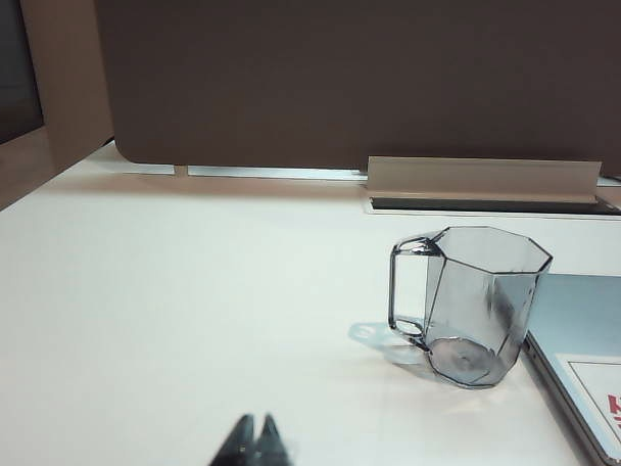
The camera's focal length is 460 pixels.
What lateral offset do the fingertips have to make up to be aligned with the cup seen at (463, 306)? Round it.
For the cup seen at (463, 306): 12 cm to the right.
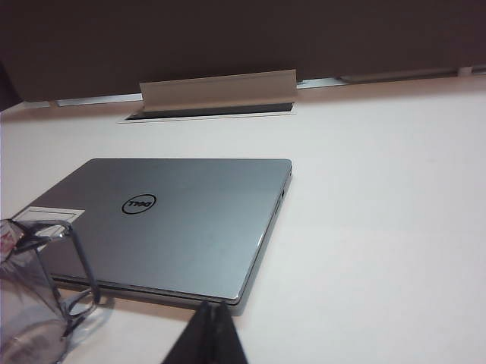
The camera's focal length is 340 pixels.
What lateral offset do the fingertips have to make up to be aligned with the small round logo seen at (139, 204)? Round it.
For the small round logo seen at (139, 204): 12 cm to the left.
